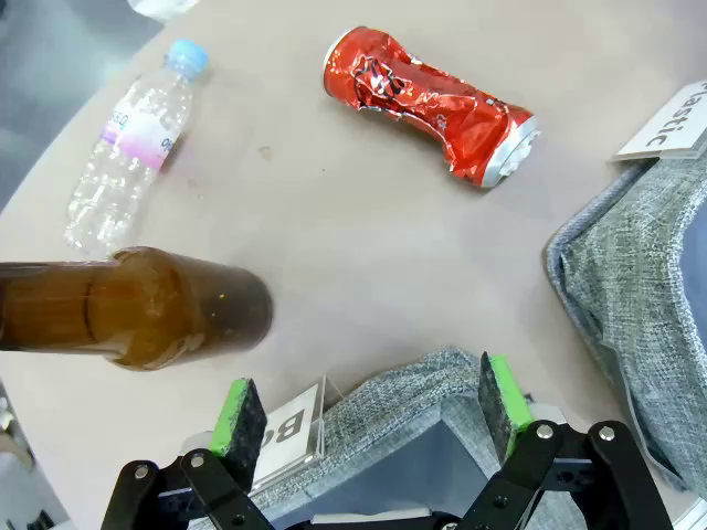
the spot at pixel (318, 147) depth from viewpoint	25.6 centimeters
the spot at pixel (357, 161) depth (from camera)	25.1 centimeters
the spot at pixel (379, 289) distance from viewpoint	24.1 centimeters
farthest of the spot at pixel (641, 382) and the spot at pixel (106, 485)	the spot at pixel (106, 485)
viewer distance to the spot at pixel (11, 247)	30.2 centimeters
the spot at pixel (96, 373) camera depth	26.9 centimeters
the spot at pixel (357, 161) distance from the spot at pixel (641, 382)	20.7 centimeters
